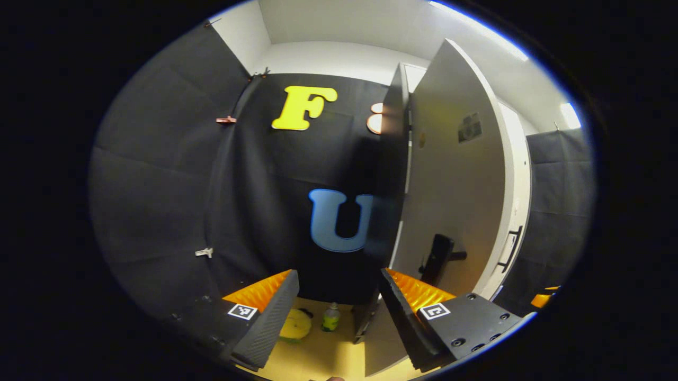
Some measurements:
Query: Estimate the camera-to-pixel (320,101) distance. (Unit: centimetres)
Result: The distance from the camera to pixel (320,101) is 77.5 centimeters.
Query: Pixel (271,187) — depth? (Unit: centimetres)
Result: Pixel (271,187) is at a depth of 73.1 centimeters.
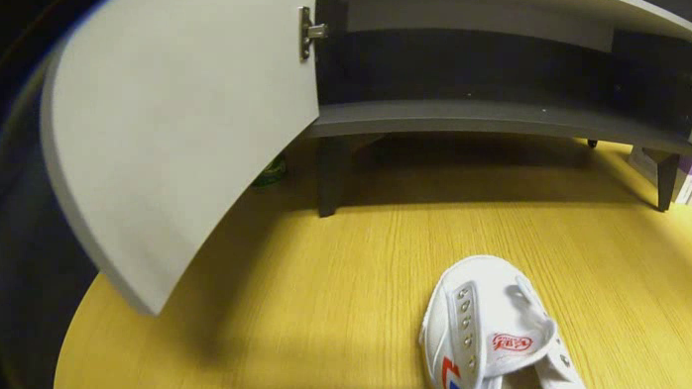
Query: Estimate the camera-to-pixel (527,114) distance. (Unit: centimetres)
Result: The distance from the camera to pixel (527,114) is 27.9 centimeters.
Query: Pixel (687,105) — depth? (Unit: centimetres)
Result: Pixel (687,105) is at a depth of 21.2 centimeters.
